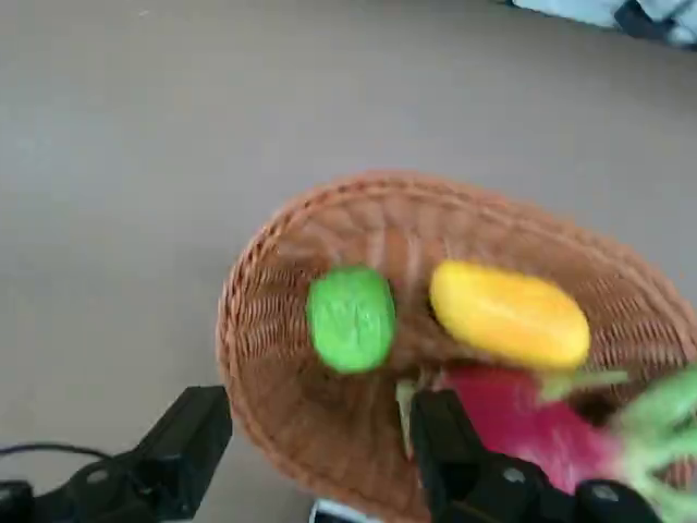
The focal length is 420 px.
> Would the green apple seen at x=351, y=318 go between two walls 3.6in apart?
Yes
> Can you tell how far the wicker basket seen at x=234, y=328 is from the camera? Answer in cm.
29.8cm
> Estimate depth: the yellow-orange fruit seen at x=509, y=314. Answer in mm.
288mm
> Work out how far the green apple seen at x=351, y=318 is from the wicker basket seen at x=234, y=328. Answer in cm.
8.4cm
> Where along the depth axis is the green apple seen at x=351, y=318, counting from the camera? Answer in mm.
283mm
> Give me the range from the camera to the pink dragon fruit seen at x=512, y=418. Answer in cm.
25.2cm
